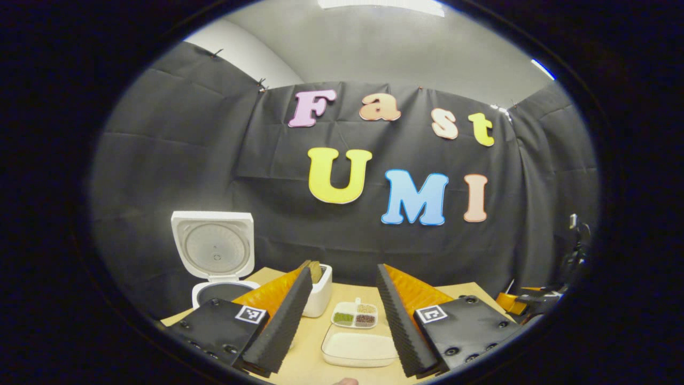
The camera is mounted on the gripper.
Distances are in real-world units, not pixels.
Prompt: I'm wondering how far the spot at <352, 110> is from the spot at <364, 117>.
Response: 3.8 inches

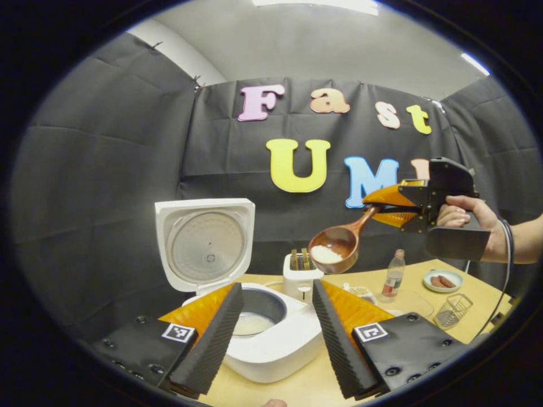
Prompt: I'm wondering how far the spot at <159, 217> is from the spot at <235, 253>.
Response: 9.9 inches

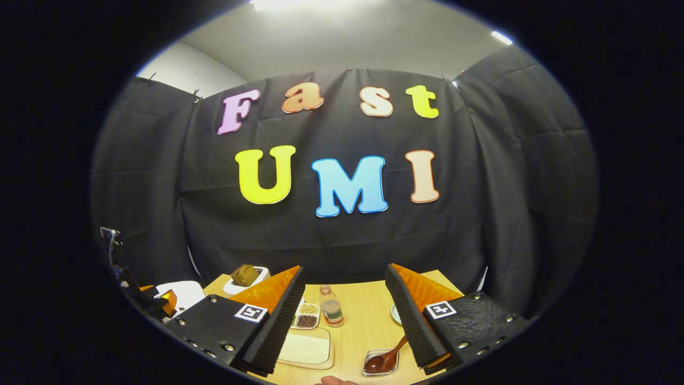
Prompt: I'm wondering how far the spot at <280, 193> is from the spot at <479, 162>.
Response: 41.8 inches

